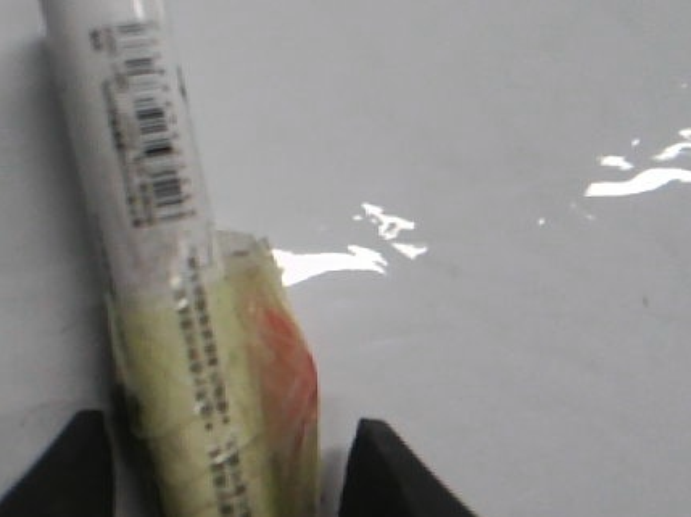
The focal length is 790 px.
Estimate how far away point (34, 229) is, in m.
0.121
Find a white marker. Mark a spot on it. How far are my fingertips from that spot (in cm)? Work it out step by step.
Where the fingertips would meet: at (228, 475), depth ≈ 11.6 cm
White marker: at (113, 60), depth ≈ 9.5 cm
Ahead = object depth - fingertip depth = 9.5 - 11.6 = -2.1 cm
Right of the fingertips ≈ -1.4 cm
Down from the fingertips ≈ -5.6 cm
Straight-line distance = sqrt(ahead^2 + right^2 + down^2) = sqrt((-2.1)^2 + (-1.4)^2 + (-5.6)^2) = 6.1 cm
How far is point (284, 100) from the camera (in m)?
0.127
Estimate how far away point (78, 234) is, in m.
0.123
